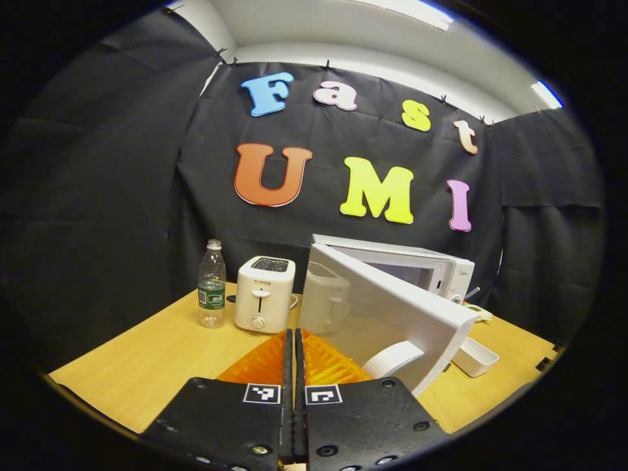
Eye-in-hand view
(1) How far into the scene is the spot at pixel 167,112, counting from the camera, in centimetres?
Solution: The spot at pixel 167,112 sits about 51.8 cm away.
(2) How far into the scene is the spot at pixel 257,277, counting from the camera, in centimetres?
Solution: The spot at pixel 257,277 sits about 38.4 cm away.
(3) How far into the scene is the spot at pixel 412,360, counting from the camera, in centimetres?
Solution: The spot at pixel 412,360 sits about 9.5 cm away.
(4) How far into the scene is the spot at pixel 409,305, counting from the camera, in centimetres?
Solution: The spot at pixel 409,305 sits about 12.6 cm away.
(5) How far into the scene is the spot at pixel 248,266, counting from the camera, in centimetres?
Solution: The spot at pixel 248,266 sits about 42.7 cm away.
